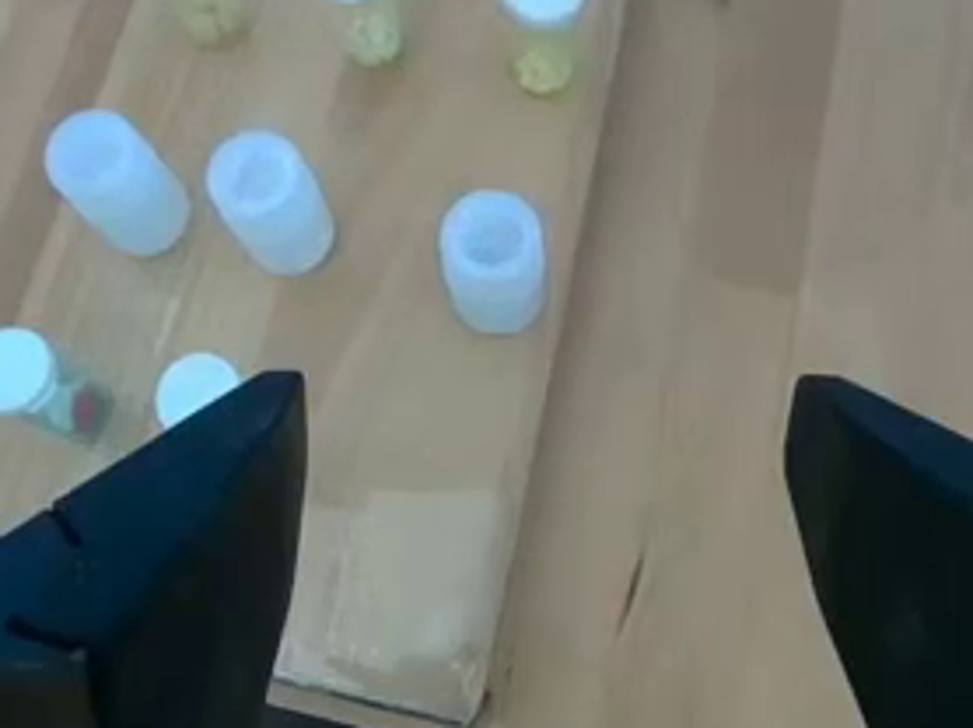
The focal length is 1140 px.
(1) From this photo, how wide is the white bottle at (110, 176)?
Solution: I'd estimate 3.3 cm.
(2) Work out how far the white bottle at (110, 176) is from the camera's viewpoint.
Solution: That's 37.2 cm.
